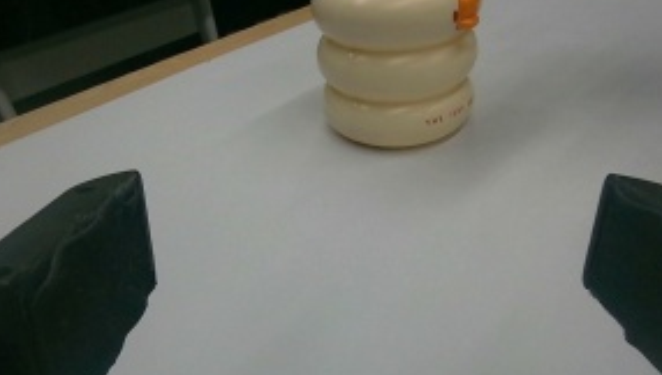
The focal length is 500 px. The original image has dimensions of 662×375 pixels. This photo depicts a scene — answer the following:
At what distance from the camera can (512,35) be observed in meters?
0.484

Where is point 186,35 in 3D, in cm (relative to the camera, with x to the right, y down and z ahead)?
(-55.4, -57.8, 196.1)

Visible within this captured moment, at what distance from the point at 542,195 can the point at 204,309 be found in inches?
7.55

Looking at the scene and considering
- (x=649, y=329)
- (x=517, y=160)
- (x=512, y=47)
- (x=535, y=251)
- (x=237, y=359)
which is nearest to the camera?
(x=649, y=329)

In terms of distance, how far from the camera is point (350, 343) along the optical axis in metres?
0.209

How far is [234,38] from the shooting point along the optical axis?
60.7 centimetres

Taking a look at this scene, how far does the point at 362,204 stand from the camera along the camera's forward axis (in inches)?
11.39

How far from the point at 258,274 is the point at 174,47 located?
6.158 ft

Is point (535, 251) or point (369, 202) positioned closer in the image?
point (535, 251)

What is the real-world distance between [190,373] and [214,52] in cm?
44.1

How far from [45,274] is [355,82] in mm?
261

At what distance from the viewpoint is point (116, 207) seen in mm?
82

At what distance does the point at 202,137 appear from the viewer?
375 mm

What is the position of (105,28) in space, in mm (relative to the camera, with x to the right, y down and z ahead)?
(-773, -541, 1751)

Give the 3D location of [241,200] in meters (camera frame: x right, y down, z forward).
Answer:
(-0.054, 0.008, 0.305)

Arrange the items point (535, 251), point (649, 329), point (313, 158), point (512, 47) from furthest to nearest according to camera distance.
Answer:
point (512, 47), point (313, 158), point (535, 251), point (649, 329)

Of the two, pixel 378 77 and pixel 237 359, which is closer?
pixel 237 359

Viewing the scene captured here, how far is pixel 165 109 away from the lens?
422 mm

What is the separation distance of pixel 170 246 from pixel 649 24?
1.571 ft

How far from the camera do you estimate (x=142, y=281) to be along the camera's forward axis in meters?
0.089

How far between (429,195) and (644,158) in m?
0.136

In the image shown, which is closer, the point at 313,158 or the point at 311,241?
the point at 311,241

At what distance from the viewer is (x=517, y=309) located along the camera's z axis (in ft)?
0.712
